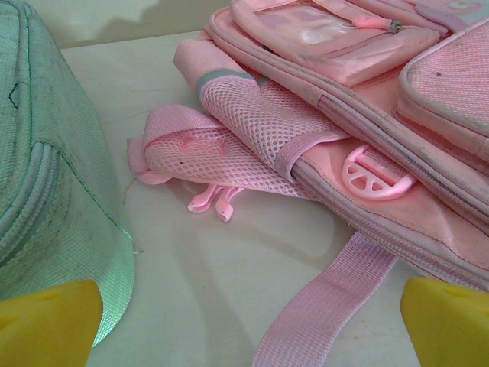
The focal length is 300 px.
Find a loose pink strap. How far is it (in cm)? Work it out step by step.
Position in the image: (328, 306)
Edges: (298, 293), (343, 325)
Apparent span = √((343 - 298)² + (325 - 293)²) = 55 px
Real span ≈ 2.5 cm
Depth = focal length × real span / apparent span = 300 × 2.5 / 55 = 13.6 cm
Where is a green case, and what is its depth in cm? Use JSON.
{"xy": [38, 153], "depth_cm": 11.7}
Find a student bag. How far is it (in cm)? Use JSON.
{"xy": [367, 115], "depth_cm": 16.0}
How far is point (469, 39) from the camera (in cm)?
19.3
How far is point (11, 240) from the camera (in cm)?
9.3
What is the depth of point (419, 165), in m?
0.140
